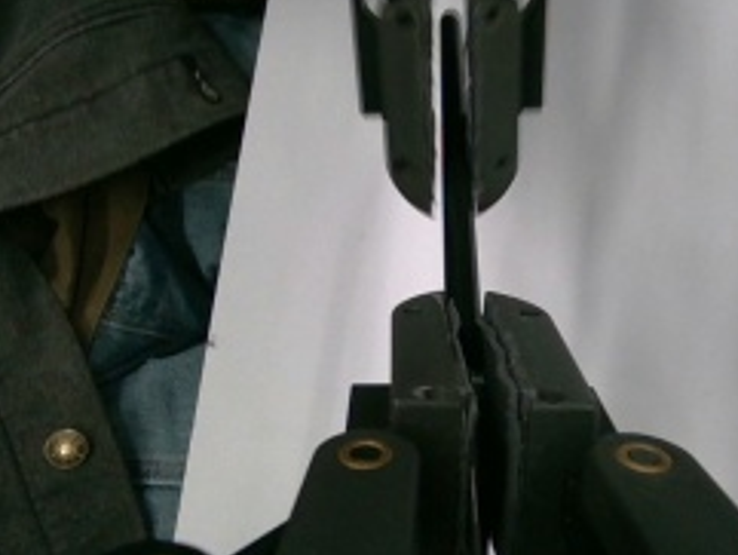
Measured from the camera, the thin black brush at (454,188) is 12.6 cm away.
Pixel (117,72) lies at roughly 30.7 cm from the camera.
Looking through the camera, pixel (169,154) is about 32.8 cm away.
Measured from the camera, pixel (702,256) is 19.9 cm away.
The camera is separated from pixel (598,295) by 20.1 cm.
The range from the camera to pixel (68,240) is 30.5 cm.
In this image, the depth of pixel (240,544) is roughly 19.7 cm.
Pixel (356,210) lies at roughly 22.1 cm from the camera.
